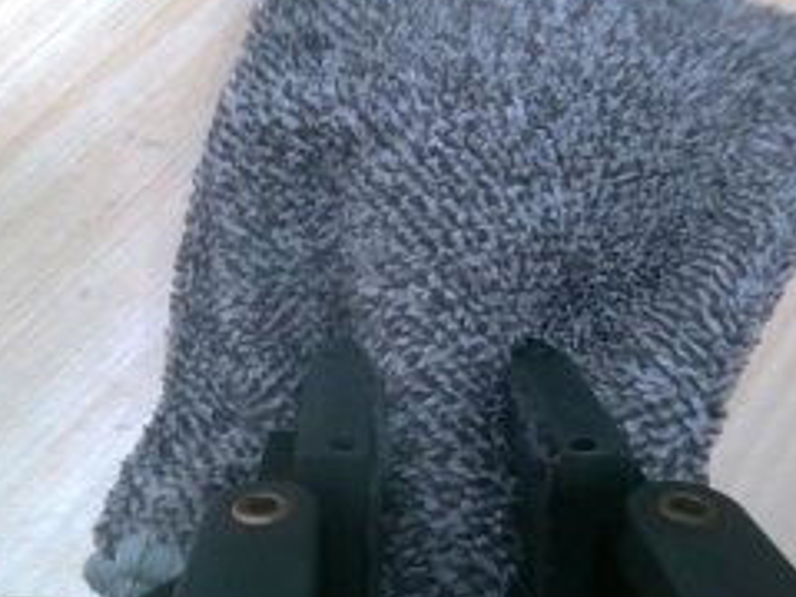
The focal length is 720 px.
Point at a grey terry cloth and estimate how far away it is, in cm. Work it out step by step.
Location: (522, 140)
Opposite edges: (187, 227), (714, 428)
Span in pixels = sqrt((714 - 187)^2 + (428 - 227)^2) = 564 px
Actual span: about 7.7 cm
Distance = focal length * actual span / span in pixels = 720 * 7.7 / 564 = 9.8 cm
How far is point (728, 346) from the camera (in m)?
0.097
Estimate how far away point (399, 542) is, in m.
0.087
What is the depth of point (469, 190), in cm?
10.3
